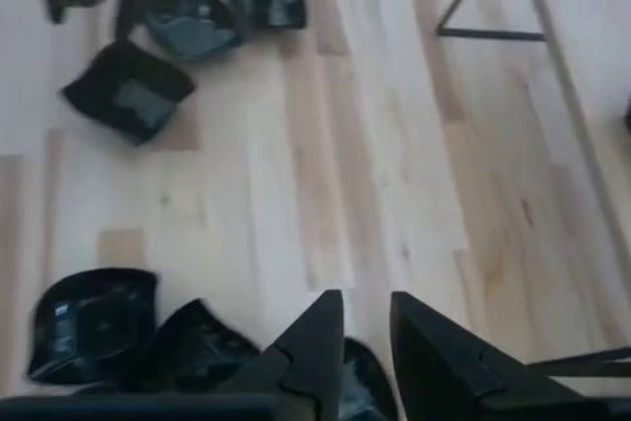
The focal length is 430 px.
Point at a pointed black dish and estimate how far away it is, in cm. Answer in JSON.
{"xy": [93, 312], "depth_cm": 32.5}
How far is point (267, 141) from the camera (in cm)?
42.7
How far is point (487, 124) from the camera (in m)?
0.49
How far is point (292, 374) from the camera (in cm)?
6.5
